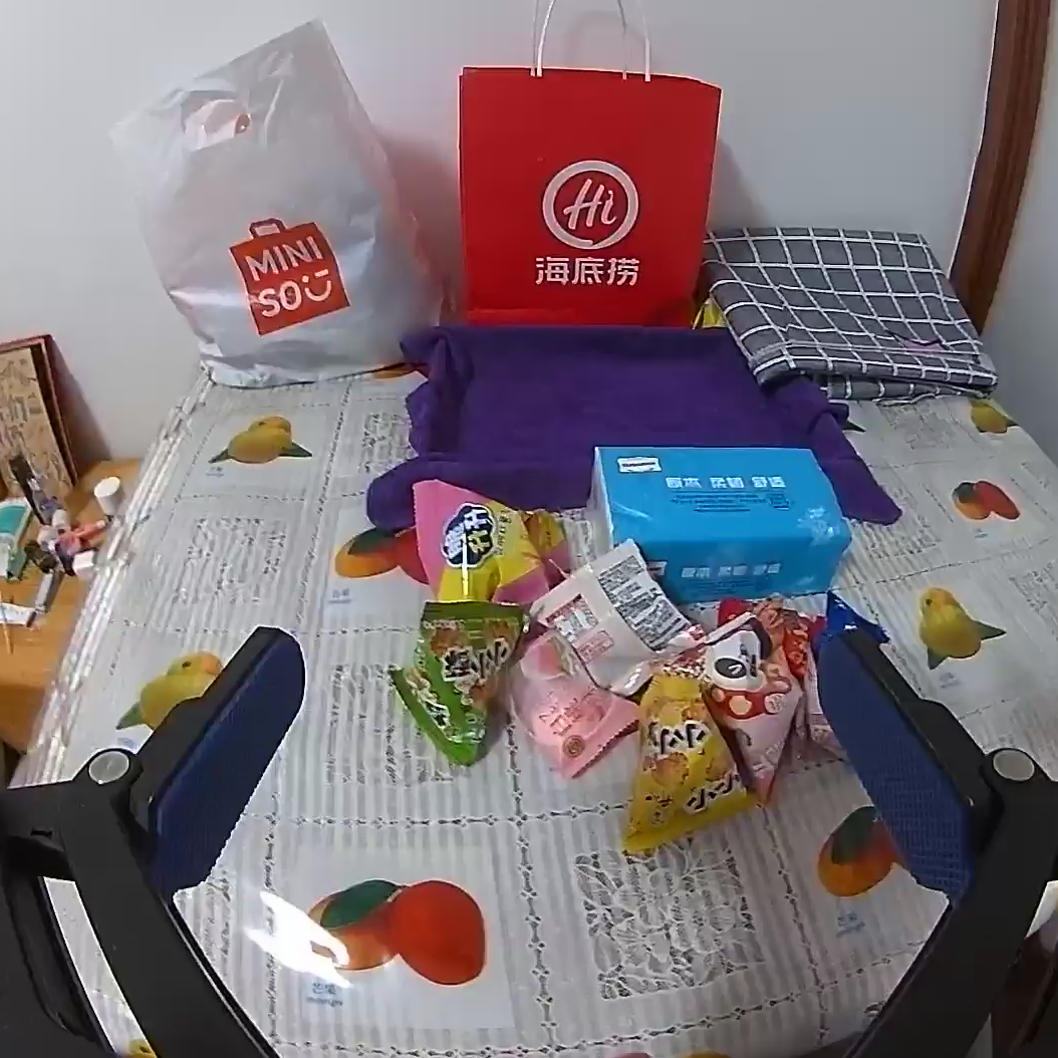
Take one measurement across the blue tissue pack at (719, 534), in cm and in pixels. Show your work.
Real span ≈ 9.7 cm
Edges: (719, 448), (719, 598)
Span in the image = 598 − 448 = 150 px
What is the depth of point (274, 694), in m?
0.092
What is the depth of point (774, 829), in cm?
25.7
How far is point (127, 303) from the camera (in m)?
0.602
